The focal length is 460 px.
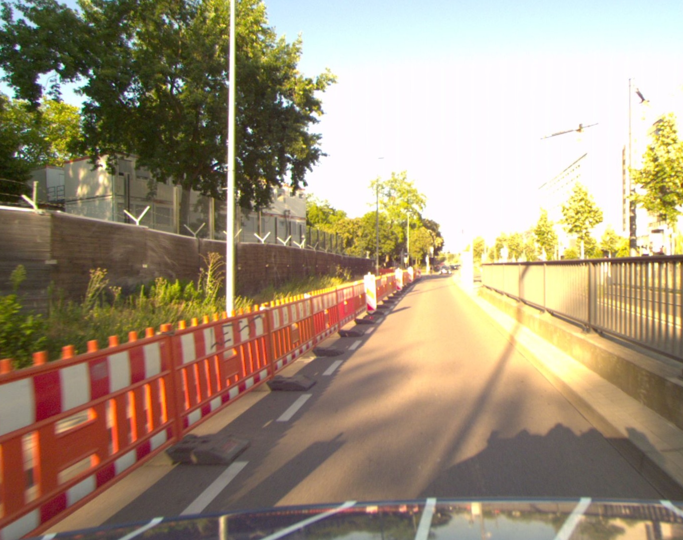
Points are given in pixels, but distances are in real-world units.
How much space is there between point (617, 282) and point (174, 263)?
10.5m

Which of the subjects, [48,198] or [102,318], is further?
[48,198]

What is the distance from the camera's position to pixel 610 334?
4699mm

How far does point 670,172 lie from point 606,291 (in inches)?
525

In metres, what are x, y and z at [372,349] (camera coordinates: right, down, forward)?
(0.72, 1.61, 9.30)

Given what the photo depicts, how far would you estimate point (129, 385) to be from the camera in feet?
12.3

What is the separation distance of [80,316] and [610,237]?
57364mm

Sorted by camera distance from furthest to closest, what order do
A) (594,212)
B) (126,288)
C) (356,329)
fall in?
(594,212) → (356,329) → (126,288)

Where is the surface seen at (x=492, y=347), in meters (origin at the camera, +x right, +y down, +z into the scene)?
(3.02, 1.51, 8.48)

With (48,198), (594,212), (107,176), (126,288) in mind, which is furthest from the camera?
(48,198)

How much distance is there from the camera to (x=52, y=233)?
880 cm

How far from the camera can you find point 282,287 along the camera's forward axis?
780 inches

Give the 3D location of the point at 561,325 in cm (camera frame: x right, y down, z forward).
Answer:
(375, 94, 711)

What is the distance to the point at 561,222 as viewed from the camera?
994 inches

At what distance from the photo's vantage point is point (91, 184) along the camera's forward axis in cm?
3363

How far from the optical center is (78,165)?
3461 cm

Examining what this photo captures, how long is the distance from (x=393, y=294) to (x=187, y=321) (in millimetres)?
13909

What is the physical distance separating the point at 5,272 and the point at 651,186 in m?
18.0

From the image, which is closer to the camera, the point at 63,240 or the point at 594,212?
the point at 63,240

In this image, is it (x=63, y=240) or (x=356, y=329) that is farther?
(x=356, y=329)

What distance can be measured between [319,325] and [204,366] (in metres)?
4.43

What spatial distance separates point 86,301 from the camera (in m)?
9.51

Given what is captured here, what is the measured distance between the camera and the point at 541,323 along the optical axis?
7696mm
